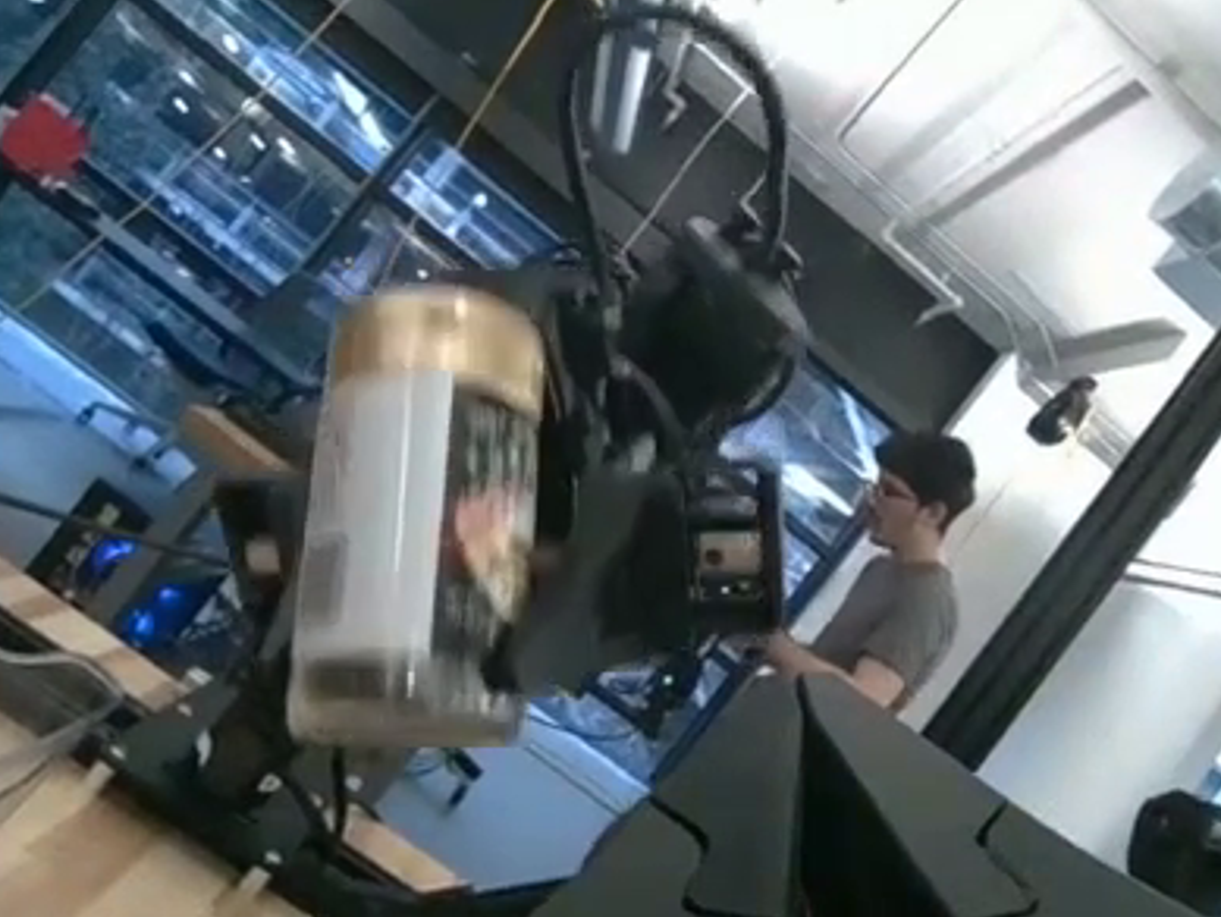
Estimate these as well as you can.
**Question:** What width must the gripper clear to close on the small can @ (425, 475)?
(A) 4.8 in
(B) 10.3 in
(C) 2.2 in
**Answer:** C

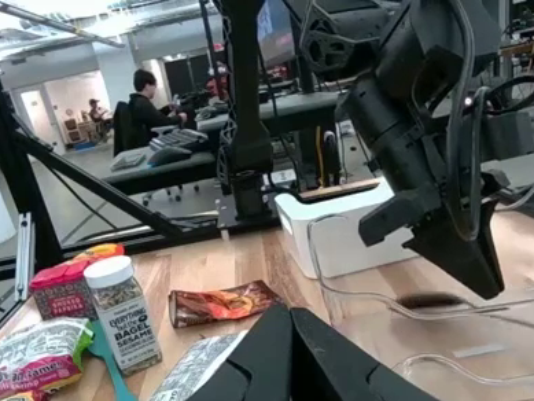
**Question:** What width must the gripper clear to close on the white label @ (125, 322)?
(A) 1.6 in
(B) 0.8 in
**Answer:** A

